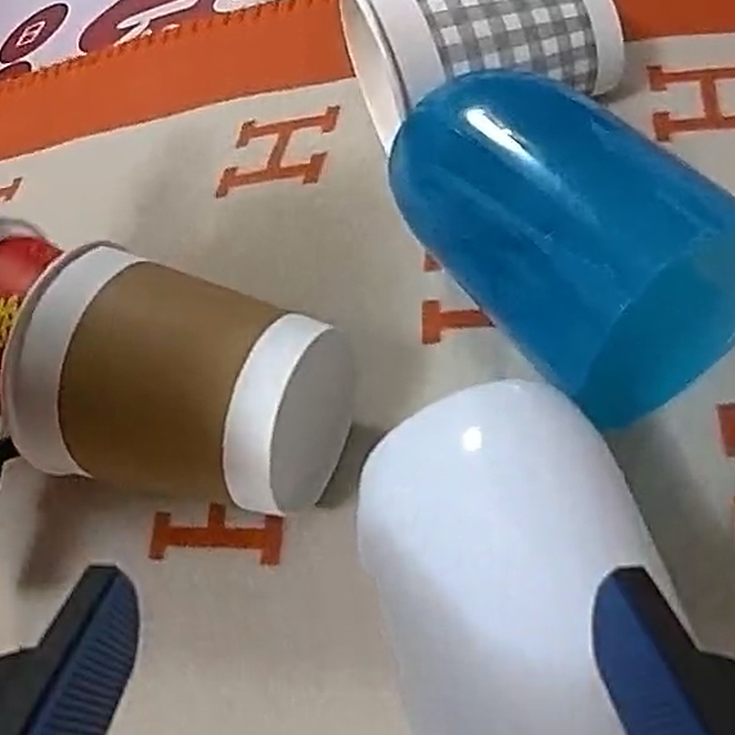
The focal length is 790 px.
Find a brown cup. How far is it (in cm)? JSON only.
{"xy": [183, 386], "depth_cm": 19.4}
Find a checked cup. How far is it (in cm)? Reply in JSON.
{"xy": [492, 26], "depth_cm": 23.2}
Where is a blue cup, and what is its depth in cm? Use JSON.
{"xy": [569, 245], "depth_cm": 18.0}
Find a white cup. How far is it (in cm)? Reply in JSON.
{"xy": [505, 592], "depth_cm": 14.2}
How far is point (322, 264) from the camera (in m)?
0.27
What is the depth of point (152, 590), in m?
0.23
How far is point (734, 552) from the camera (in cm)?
18.3
